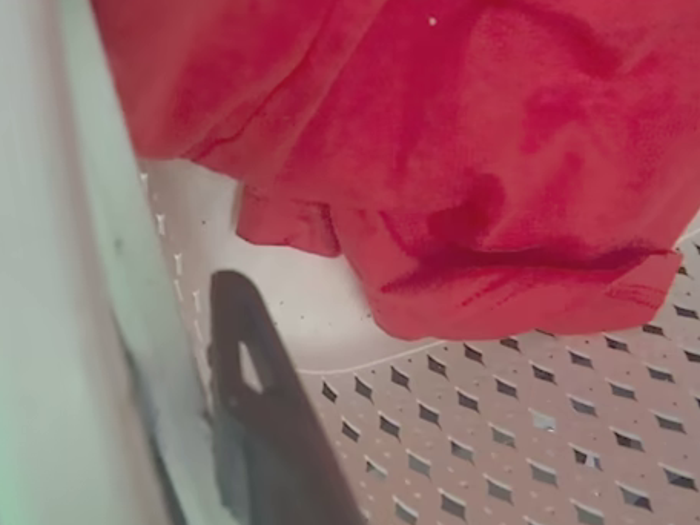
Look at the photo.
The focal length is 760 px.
camera range to point (610, 138) = 8.8 in
nearer to lens (point (421, 42) / point (407, 260)) = point (421, 42)
estimated depth of point (688, 49) = 8.4 in
range to point (511, 72) = 8.1 in
